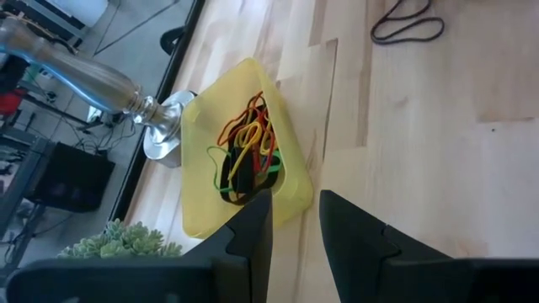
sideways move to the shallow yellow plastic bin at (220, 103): left: 8 cm
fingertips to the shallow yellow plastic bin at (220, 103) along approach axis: 27 cm
